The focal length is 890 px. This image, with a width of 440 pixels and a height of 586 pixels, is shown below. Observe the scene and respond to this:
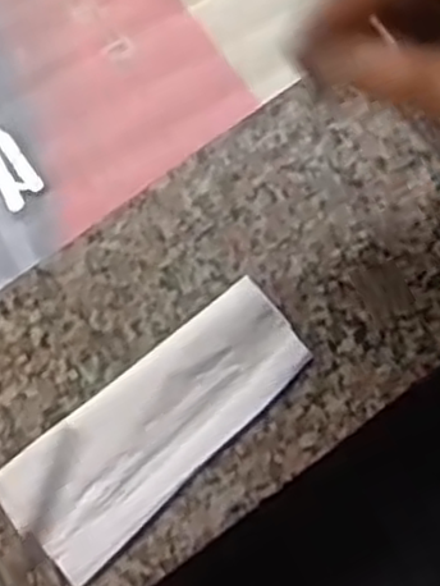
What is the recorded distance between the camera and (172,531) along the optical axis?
1.204ft

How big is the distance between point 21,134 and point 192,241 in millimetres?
106

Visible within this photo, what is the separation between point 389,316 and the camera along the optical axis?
369mm

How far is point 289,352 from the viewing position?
36.3 cm

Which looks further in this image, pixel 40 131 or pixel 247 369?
pixel 40 131

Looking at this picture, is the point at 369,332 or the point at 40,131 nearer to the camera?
the point at 369,332

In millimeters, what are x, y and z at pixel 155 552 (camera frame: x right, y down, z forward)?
(-26, 102, 367)

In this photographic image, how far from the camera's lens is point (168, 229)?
0.378 metres

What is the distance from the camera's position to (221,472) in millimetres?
367

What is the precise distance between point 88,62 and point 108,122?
33 millimetres

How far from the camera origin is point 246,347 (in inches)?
14.28

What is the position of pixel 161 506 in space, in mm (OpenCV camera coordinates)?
(-23, 84, 368)

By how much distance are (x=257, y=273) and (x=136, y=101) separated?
0.354 feet

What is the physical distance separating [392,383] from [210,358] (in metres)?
0.074

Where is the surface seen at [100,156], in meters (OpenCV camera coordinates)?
(-0.057, -0.064, 0.414)

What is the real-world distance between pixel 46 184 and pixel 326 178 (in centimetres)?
13.2

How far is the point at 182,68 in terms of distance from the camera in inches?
16.24

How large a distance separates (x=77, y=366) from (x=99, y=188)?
0.087 meters

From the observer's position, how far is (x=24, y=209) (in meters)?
0.411

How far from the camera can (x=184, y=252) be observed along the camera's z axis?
0.377 m

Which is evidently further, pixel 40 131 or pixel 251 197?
pixel 40 131
